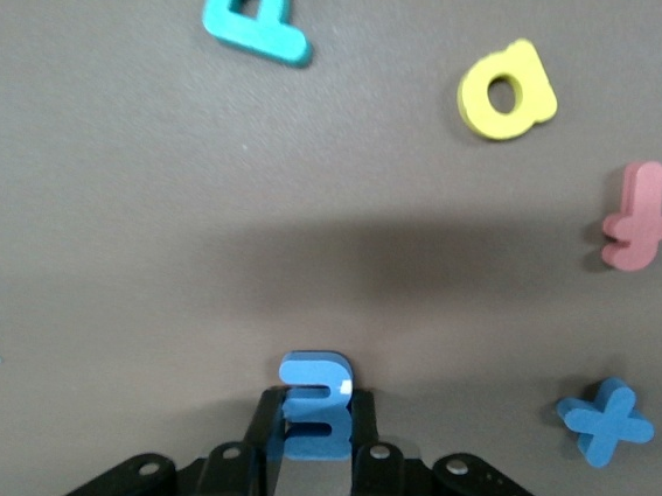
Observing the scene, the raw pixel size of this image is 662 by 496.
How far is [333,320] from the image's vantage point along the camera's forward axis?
6.02 inches

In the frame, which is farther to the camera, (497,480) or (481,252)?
(481,252)

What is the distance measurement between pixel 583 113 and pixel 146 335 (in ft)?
0.526

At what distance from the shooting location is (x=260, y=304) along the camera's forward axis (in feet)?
0.505

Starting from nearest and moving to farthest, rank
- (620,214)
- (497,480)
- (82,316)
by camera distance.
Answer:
(497,480) < (620,214) < (82,316)

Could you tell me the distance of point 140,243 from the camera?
0.502 feet

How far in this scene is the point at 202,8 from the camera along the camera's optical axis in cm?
13.8

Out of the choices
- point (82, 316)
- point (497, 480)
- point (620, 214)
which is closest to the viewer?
point (497, 480)

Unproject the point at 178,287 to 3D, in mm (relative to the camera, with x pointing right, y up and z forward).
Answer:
(-52, -13, 155)

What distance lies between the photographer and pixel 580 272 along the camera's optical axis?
0.144 metres

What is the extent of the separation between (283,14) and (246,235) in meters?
0.068

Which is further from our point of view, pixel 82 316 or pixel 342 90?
pixel 82 316

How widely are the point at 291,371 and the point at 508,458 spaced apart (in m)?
0.083

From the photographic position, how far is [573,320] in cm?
14.7

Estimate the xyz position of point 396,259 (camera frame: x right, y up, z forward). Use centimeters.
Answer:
(2.1, -0.4, 14.8)

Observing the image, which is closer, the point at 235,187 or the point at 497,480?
the point at 497,480

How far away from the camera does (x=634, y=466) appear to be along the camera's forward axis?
0.507ft

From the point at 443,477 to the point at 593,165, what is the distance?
0.336 ft

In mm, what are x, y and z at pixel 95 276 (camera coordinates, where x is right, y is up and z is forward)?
(-81, -10, 156)

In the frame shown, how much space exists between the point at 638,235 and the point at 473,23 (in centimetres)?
8.1

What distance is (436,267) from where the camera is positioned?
0.483 feet

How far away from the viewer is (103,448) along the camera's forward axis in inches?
6.63

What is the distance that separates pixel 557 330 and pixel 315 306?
0.266 ft
